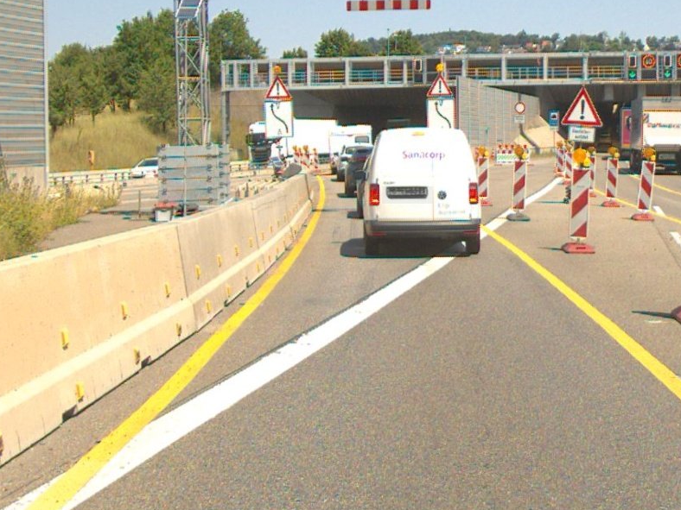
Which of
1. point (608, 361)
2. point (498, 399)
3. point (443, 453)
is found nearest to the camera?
point (443, 453)

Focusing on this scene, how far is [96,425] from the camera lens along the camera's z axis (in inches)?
319

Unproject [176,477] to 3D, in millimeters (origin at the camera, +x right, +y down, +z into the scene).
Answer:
(-767, 999, 6798)

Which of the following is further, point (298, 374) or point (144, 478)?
point (298, 374)

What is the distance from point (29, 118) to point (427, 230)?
20.0 m

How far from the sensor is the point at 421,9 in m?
33.2

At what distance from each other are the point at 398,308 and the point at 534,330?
1905 millimetres

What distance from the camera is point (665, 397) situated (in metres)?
8.78

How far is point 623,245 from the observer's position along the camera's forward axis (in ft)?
73.2

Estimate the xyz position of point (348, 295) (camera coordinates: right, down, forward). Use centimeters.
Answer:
(10, 42, 1517)

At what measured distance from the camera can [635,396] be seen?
8816 millimetres

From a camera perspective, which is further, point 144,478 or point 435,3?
point 435,3

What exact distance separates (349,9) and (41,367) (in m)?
26.0

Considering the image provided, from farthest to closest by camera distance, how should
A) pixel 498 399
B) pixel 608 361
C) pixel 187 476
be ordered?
pixel 608 361, pixel 498 399, pixel 187 476

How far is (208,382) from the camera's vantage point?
31.4ft

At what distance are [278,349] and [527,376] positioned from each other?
222 centimetres

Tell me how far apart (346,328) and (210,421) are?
167 inches

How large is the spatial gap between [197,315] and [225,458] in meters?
5.08

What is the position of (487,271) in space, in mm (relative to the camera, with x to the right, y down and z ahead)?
(1895, 201, 17870)

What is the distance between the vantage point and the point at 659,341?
36.9 feet

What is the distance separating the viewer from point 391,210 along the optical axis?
65.8 feet

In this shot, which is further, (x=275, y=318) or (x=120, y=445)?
(x=275, y=318)

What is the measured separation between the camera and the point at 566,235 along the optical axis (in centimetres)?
2500
